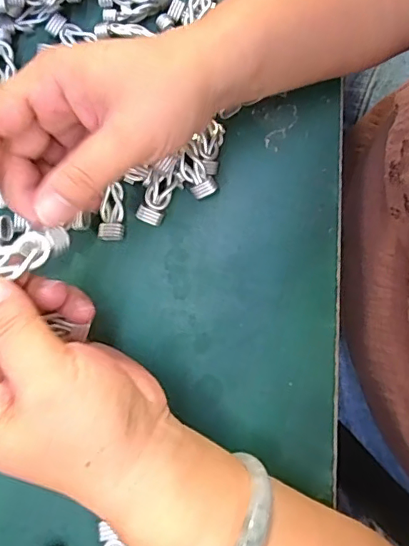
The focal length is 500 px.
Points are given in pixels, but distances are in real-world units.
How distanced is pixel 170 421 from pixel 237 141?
16.0cm

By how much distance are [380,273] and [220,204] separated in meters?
0.107

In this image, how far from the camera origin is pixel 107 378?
20.8cm

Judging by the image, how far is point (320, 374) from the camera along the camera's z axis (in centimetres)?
29.2

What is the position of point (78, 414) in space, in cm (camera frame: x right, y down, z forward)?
(-4.7, 5.0, 19.9)

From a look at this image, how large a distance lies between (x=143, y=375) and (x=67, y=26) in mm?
220

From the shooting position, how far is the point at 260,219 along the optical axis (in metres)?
0.295

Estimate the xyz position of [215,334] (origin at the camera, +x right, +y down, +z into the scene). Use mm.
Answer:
(6, 32, 295)

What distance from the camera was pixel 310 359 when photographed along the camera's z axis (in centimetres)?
29.2

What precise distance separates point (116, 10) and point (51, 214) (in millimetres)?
161

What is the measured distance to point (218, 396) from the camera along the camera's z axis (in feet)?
0.969

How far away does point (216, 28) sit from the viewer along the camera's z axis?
21.6cm

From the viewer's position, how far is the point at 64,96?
20.4 cm

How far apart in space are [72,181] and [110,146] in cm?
2.2

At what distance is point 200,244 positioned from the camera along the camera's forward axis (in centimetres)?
29.7

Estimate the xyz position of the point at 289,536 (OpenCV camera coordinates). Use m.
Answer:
(0.037, 0.110, 0.241)

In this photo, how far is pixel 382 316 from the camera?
0.311 metres
